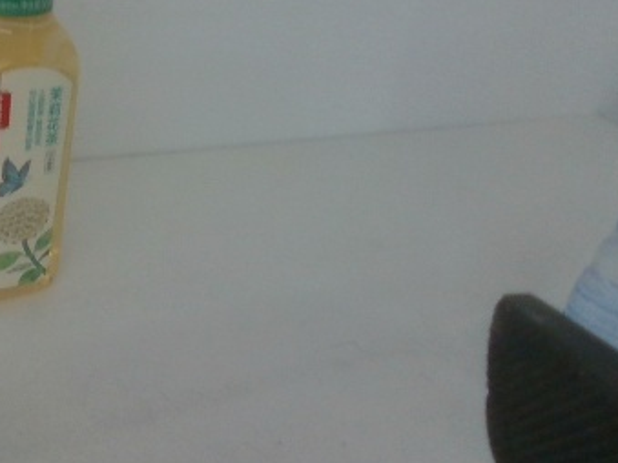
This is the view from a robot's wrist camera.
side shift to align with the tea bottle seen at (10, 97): left by 89 millimetres
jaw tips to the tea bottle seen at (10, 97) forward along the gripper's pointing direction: 247 millimetres
